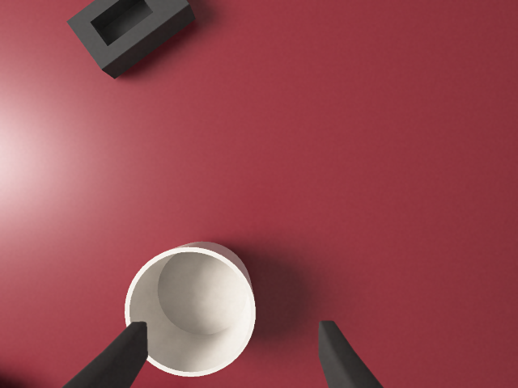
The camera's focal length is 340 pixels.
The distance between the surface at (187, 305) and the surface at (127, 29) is 31.6 cm.
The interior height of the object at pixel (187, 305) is 6.7 cm.
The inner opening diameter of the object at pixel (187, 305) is 11.6 cm.
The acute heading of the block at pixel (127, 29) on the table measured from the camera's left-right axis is 36 deg.
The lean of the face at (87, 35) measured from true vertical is 90 deg.
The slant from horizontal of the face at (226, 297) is 0 deg.
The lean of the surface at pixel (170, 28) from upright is 0 deg.
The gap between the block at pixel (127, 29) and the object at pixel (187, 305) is 20.1 cm.
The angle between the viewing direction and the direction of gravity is 2 deg.
